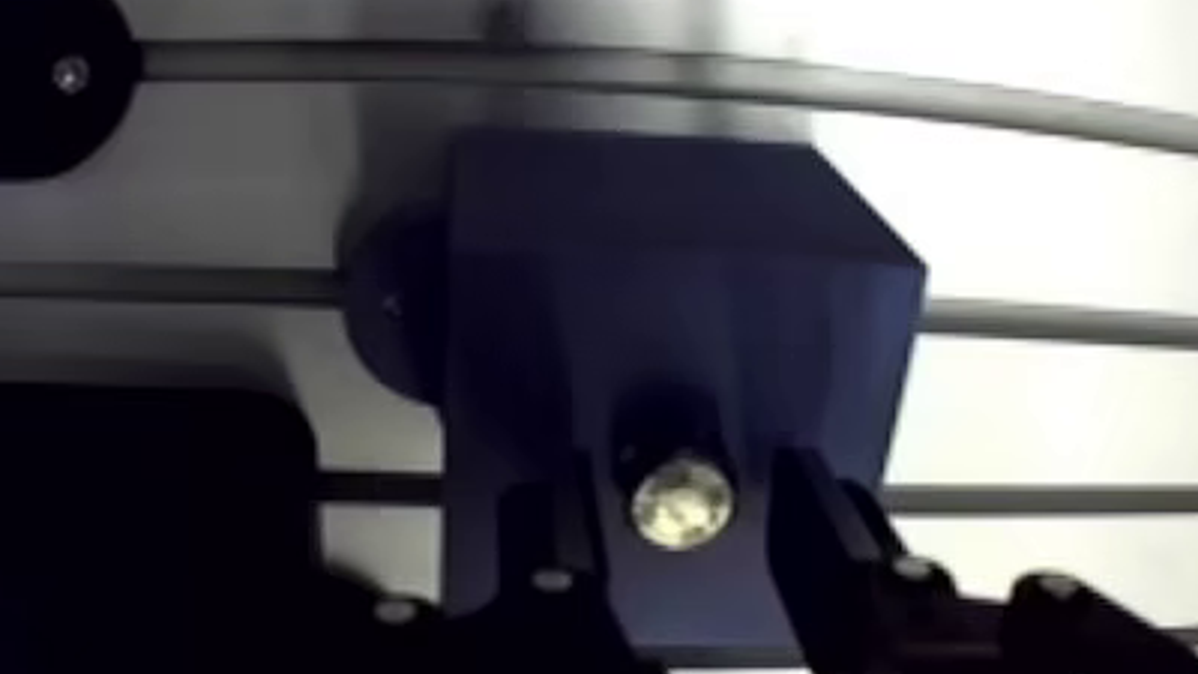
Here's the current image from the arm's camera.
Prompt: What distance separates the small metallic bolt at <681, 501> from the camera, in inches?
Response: About 6.9 inches from the camera.

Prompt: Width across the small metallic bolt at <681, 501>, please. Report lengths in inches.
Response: Best guess: 0.6 inches.

